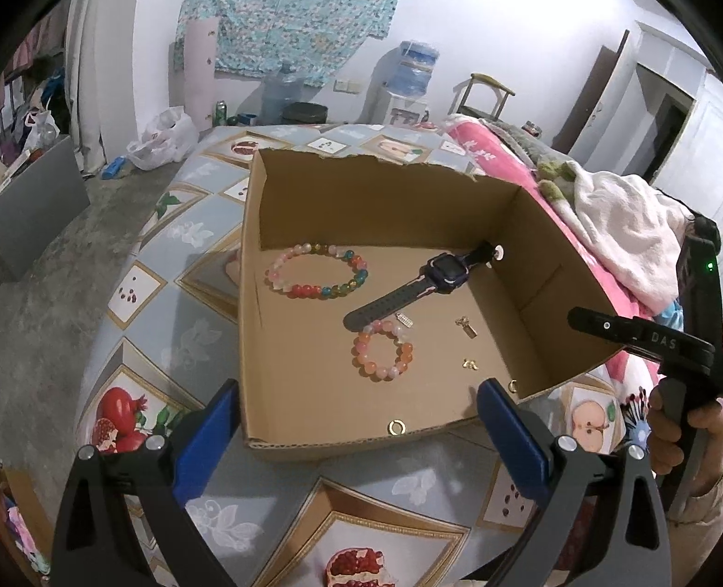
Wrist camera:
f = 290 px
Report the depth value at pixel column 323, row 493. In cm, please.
That's 16.4 centimeters.

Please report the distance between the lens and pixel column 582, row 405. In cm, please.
Estimated at 24.5 centimeters.

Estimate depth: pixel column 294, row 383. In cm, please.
Maybe 21.1 centimeters.

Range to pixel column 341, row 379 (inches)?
Its depth is about 8.7 inches.

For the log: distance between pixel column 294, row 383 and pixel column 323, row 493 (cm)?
Somewhere around 8.8 centimeters.

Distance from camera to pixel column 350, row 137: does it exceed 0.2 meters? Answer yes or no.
Yes.

